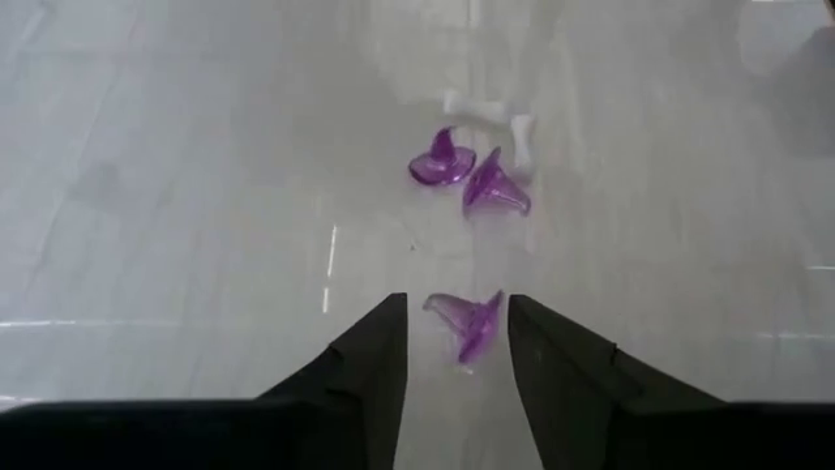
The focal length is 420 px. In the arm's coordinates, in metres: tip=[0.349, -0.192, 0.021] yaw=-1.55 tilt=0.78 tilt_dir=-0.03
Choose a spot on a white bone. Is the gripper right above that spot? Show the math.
White bone: at (491, 111)
Where the gripper would land: (451, 332)
Gap right in the image: about 0.018 m
Gap up in the image: about 0.084 m
Image right, in the arm's axes = (cos(yaw), sin(yaw)) = (cos(-1.55), sin(-1.55)) = (0.021, -1.000)
Image up, in the arm's axes = (-sin(yaw), cos(yaw)) = (1.000, 0.021)
Move = gap right * image right + gap up * image up = 0.018 * (0.021, -1.000) + 0.084 * (1.000, 0.021) = (0.084, -0.016) m
Goal = tip + move = (0.349, -0.192) + (0.084, -0.016) = (0.433, -0.208) m
Distance to move = sqrt(0.084^2 + (-0.016)^2) = 0.086 m
Lined up (within 0.02 m)? 0.086 >= 0.02, so no
